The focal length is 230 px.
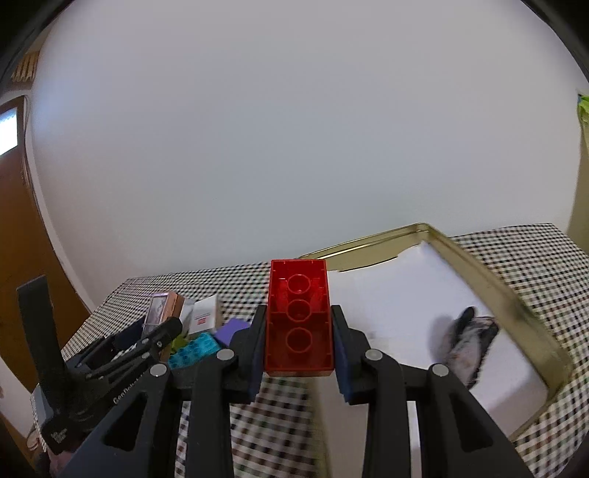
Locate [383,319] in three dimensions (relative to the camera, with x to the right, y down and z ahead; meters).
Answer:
(0.093, 0.074, 0.221)

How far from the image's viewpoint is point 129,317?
370mm

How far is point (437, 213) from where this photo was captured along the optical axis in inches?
12.33

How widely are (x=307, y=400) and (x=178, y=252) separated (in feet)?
1.42

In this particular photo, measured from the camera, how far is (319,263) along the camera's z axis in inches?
4.91

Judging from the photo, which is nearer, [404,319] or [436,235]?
[404,319]

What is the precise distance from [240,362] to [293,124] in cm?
31.6

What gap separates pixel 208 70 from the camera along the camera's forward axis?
0.860ft

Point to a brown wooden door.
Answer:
(18, 235)

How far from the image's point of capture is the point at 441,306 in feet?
0.67

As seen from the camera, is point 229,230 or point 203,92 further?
point 229,230

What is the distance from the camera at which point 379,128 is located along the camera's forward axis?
0.891 feet

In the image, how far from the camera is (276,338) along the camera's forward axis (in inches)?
3.95

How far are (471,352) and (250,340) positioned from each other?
0.16 meters

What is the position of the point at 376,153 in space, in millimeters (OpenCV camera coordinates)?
(117, -139, 293)

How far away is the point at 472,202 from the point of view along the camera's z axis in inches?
11.18

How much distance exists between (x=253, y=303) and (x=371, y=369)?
0.882ft

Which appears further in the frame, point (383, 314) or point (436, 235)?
point (436, 235)
